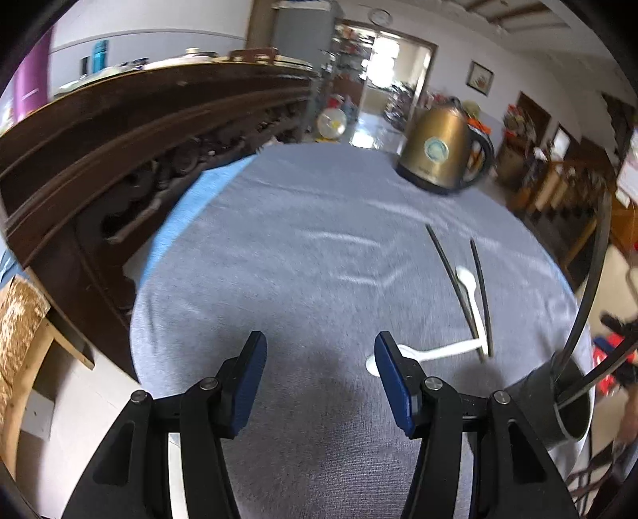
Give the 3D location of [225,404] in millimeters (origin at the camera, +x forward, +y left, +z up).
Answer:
(65, 29, -41)

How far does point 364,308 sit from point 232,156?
40.2 cm

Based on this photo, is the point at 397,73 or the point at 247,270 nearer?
the point at 247,270

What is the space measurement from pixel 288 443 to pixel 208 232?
24.0cm

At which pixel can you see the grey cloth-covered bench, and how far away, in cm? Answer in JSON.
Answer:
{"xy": [311, 247], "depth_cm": 28.9}

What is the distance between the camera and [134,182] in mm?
218

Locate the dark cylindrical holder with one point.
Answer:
(540,406)

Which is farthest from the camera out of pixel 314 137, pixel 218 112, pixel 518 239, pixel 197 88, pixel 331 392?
pixel 314 137

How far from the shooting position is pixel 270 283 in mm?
243

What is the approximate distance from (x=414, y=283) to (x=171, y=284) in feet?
0.890

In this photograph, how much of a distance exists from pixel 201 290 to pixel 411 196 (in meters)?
0.415

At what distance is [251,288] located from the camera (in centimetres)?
23.5

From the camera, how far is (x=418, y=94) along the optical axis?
10.645 ft

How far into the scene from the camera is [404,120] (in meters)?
3.769

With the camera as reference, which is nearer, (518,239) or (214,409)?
(214,409)

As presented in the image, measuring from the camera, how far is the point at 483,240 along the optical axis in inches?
15.73

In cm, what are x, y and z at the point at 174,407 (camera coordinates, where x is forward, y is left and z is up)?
(6.2, 4.8, -4.4)

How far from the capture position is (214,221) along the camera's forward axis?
28.5 centimetres

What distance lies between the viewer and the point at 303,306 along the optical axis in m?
0.233
